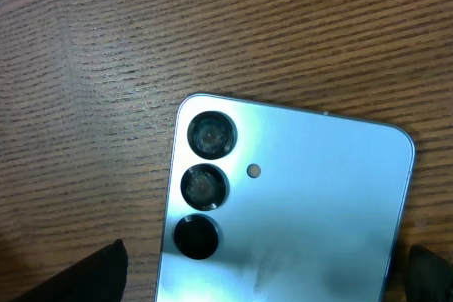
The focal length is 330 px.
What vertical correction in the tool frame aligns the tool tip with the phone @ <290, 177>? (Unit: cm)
up 2.3 cm

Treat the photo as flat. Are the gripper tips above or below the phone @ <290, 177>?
below

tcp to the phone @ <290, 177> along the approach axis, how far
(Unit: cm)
~1.0 cm

